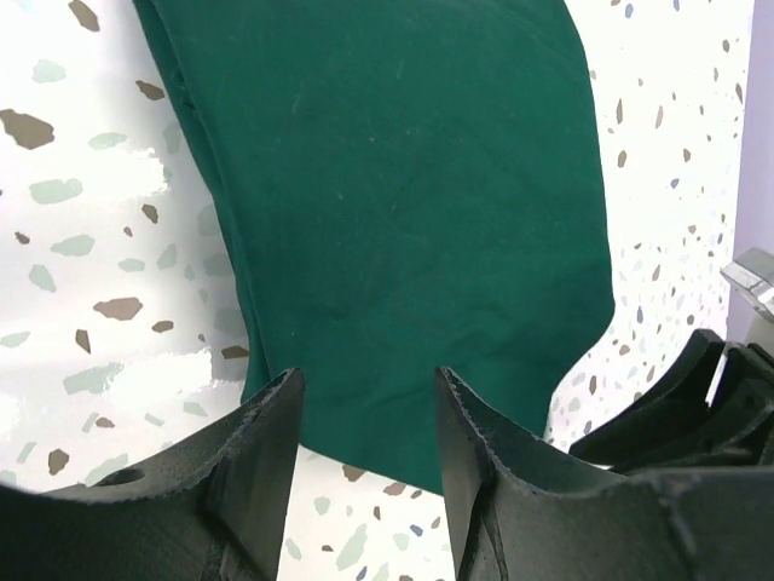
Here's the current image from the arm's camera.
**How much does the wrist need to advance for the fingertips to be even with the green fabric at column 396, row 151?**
approx. 15.8 centimeters

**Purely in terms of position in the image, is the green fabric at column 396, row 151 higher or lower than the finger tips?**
higher

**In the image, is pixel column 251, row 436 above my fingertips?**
no

